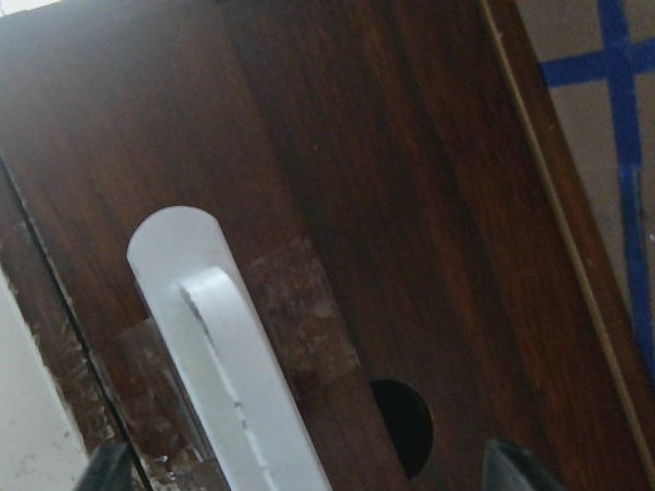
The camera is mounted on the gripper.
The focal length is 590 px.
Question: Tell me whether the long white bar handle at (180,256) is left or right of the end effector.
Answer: Relative to the gripper, the long white bar handle is on the left.

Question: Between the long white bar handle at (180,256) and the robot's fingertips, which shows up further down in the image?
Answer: In the image, the robot's fingertips appear further down.

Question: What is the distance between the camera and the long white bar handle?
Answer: The long white bar handle lies at roughly 17.8 cm from the camera.

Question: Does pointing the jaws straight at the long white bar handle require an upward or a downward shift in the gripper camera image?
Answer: To point straight at the long white bar handle, the robot's hand shifts in its camera picture up.

